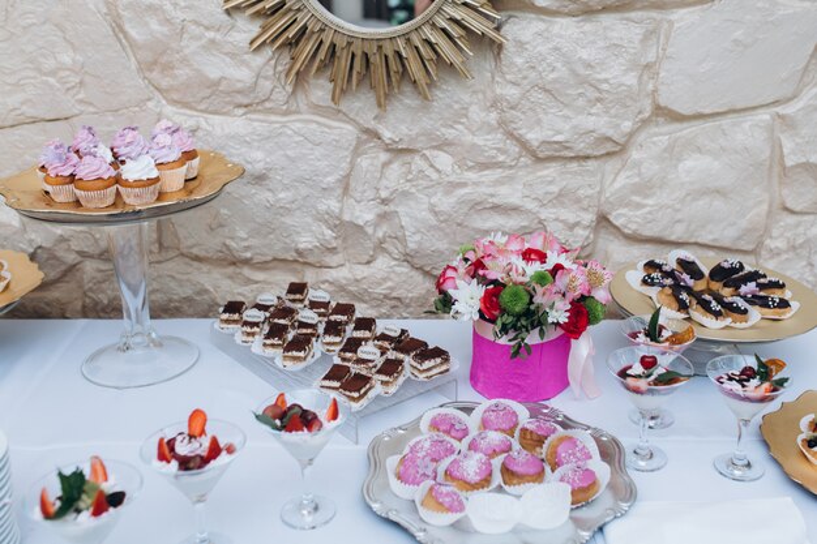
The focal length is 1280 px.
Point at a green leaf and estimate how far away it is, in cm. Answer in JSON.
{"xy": [69, 492], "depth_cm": 125.0}
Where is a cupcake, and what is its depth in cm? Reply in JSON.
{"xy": [169, 162], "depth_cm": 162.7}
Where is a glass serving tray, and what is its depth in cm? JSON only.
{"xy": [321, 369], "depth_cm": 166.2}
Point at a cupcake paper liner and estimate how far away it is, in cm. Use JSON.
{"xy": [447, 411], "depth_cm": 154.0}
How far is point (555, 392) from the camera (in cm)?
163.1
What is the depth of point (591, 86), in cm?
175.4
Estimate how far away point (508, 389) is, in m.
1.613
